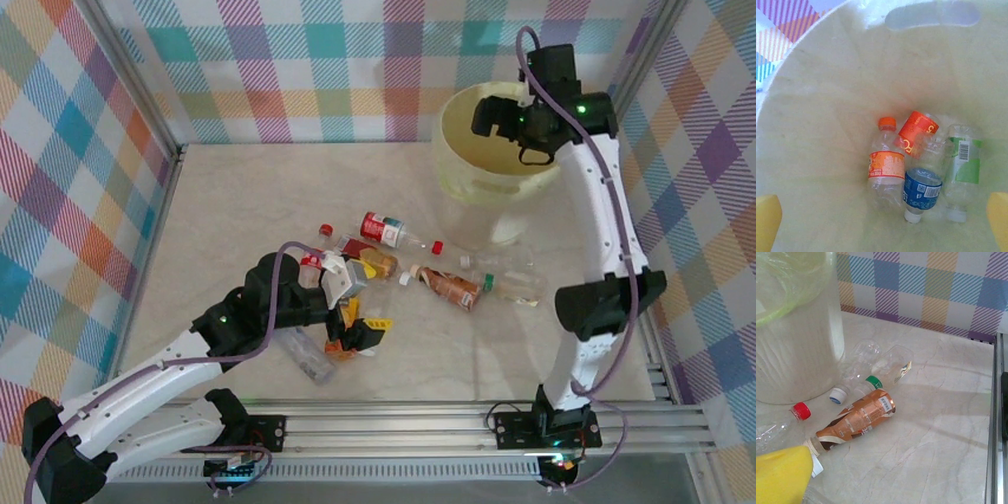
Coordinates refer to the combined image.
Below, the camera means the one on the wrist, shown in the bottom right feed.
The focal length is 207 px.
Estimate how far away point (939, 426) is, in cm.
40.5
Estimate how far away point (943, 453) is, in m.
0.36
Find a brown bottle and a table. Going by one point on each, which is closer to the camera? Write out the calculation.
Brown bottle: at (856, 420), depth ~ 34.3 cm
Table: at (947, 388), depth ~ 48.1 cm
Depths: 34.3 < 48.1
Closer: brown bottle
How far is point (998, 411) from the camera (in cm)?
44.1
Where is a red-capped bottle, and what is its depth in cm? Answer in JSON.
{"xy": [779, 428], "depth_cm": 36.9}
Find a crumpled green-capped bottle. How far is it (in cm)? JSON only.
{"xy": [890, 366], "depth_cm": 50.7}
